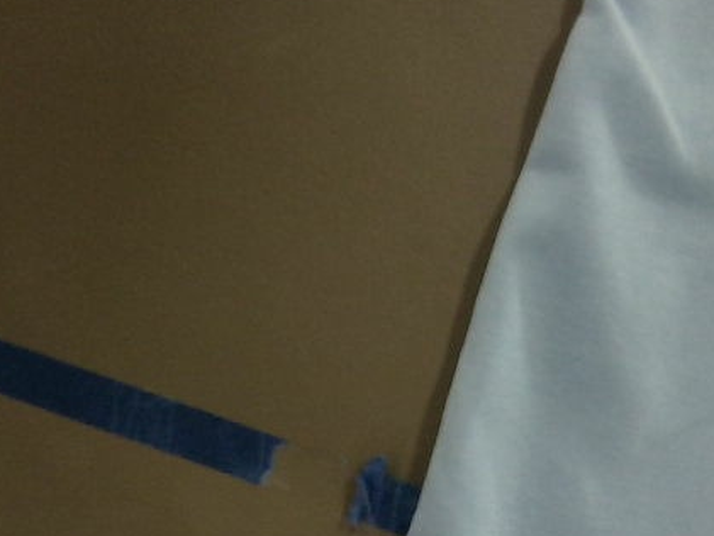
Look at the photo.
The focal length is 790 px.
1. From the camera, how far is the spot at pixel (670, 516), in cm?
About 15.3cm
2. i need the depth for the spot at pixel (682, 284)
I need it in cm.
About 15.4cm
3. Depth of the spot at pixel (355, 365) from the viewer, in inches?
About 6.0in
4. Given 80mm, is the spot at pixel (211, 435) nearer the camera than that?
No
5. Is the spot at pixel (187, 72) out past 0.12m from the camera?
Yes
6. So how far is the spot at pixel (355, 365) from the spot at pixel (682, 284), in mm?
About 65mm
